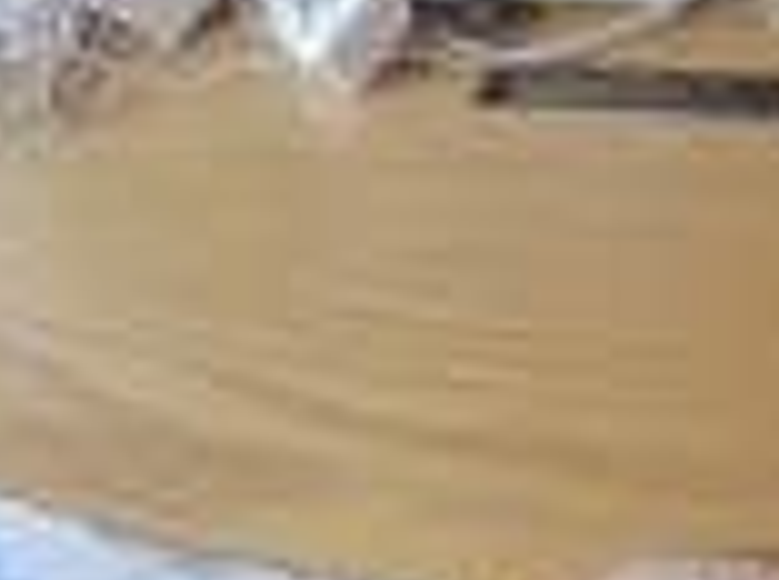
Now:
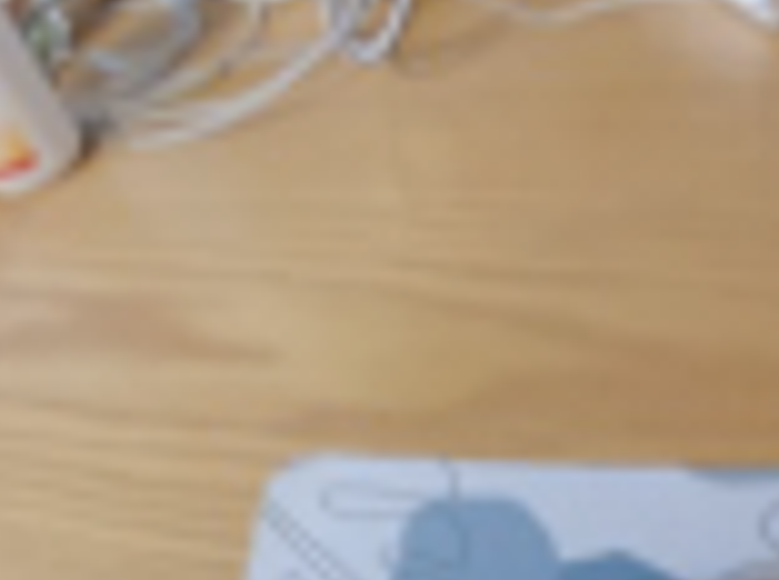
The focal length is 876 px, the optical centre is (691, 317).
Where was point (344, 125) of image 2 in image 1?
[10, 179]
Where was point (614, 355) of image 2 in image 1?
[83, 411]
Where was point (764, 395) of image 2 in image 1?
[172, 468]
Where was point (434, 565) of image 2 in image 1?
out of view
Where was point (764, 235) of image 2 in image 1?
[239, 308]
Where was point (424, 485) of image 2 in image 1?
out of view
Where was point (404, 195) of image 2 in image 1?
[17, 247]
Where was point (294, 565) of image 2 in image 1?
out of view
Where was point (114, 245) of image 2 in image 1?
out of view
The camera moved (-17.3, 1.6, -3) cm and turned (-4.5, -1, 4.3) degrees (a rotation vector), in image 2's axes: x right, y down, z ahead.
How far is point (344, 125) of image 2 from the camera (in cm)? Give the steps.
Same point in image 1: (10, 179)
Lens distortion: too large to triangulate
Estimated depth ≈ 34.3 cm
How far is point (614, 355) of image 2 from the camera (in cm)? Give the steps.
Same point in image 1: (83, 411)
Lens distortion: too large to triangulate
Estimated depth ≈ 27.6 cm
